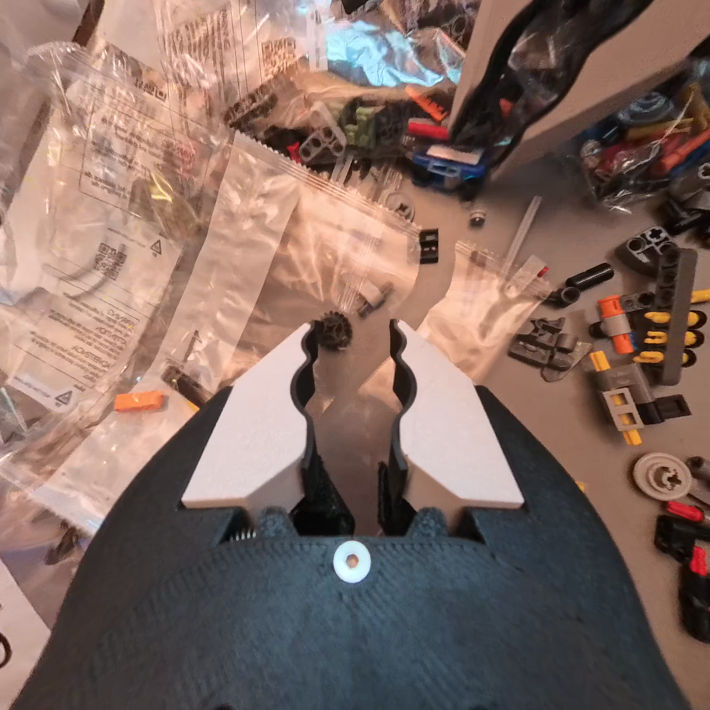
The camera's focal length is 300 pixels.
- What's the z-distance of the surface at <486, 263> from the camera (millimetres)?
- Roughly 146 mm from the viewpoint.
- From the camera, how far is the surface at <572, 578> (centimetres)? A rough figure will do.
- Close to 5 cm.
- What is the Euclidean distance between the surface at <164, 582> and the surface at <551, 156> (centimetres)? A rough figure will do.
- I'd say 21 cm.
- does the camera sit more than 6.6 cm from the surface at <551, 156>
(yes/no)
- yes
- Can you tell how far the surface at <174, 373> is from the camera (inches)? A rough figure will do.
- Roughly 7 in.
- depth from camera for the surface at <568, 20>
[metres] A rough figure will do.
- I'd say 0.13 m.
